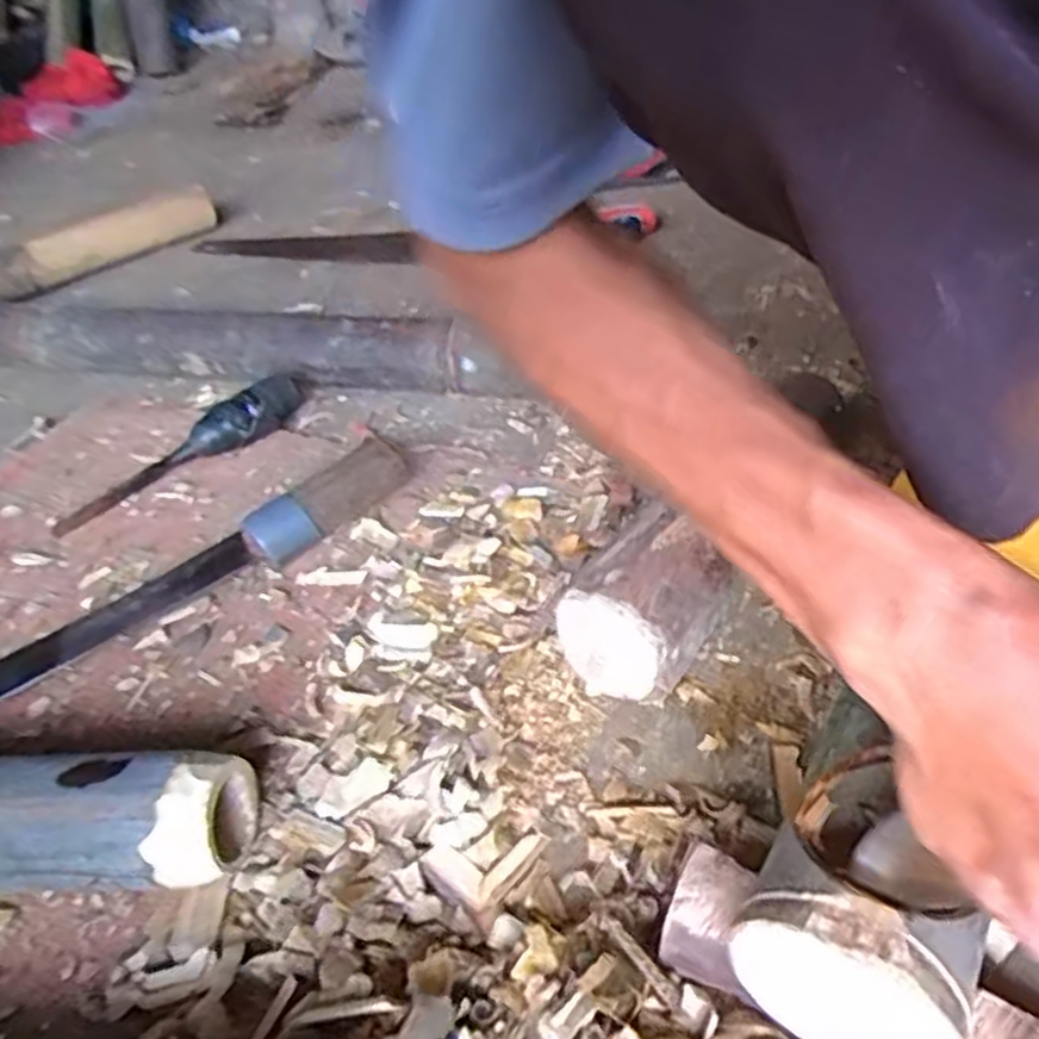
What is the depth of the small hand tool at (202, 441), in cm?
64.6
